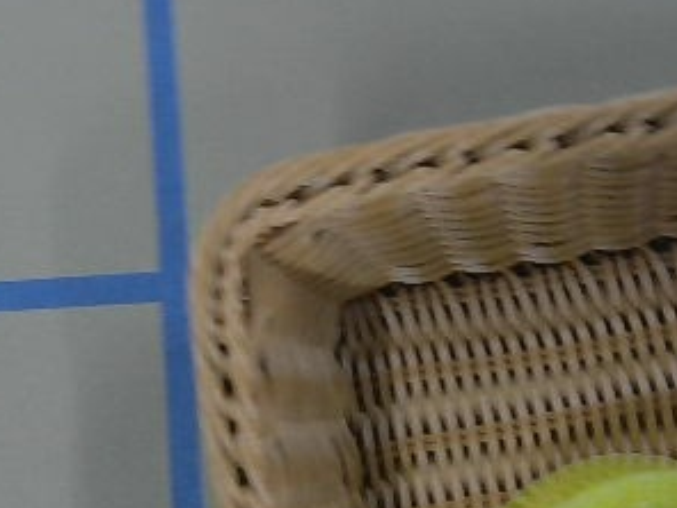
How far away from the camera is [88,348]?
0.345 meters

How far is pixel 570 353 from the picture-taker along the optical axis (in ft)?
1.074

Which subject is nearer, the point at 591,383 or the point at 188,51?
the point at 591,383

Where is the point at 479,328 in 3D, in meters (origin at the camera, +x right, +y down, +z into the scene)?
(0.043, 0.023, 0.330)

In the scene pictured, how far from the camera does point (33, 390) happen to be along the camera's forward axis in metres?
0.344

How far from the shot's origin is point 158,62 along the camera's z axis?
355 mm

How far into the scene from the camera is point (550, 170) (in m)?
0.284

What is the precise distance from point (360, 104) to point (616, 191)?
93 mm

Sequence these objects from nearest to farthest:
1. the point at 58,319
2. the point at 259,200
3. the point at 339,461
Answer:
1. the point at 259,200
2. the point at 339,461
3. the point at 58,319

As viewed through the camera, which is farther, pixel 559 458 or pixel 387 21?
pixel 387 21

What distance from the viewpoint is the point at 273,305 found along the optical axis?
11.59 inches

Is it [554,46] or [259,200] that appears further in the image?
[554,46]

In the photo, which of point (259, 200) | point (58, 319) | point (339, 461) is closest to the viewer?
point (259, 200)

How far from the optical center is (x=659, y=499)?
10.84 inches

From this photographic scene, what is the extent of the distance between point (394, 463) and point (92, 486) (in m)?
0.098

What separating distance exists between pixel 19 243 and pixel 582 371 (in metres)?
0.186

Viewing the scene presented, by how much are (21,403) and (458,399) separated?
0.464 ft

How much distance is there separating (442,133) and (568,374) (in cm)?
9.3

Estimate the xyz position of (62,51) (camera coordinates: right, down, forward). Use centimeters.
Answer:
(-9.3, -6.8, 35.6)

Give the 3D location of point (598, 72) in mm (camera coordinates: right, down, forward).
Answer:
(85, -60, 352)

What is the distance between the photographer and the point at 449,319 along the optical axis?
0.332 metres

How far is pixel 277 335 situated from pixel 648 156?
0.111m

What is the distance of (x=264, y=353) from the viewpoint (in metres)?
0.289
